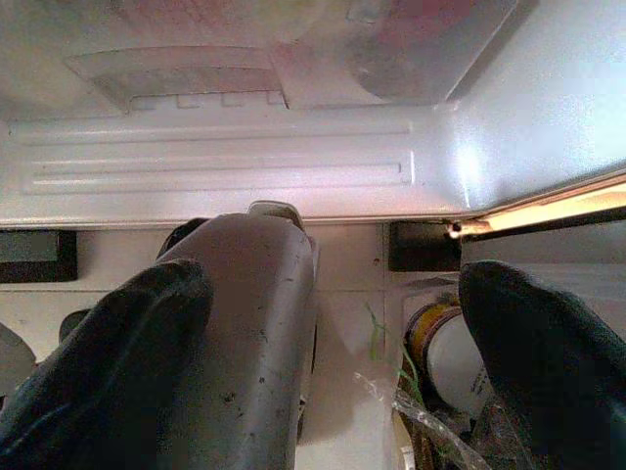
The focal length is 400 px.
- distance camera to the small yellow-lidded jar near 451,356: 46 cm
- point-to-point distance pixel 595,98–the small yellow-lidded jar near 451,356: 32 cm
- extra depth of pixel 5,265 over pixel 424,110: 11 cm
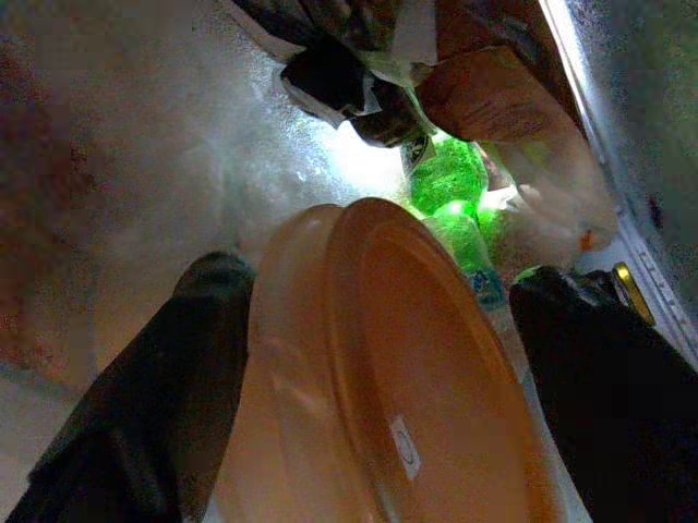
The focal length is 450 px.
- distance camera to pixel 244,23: 23 cm
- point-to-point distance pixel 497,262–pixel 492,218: 4 cm
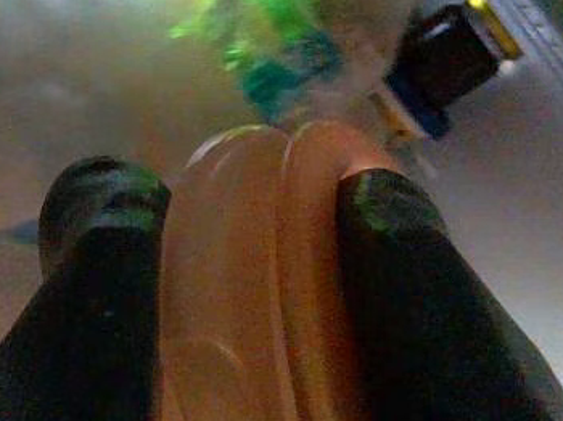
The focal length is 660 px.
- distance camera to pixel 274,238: 8 cm
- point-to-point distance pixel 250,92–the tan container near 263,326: 28 cm
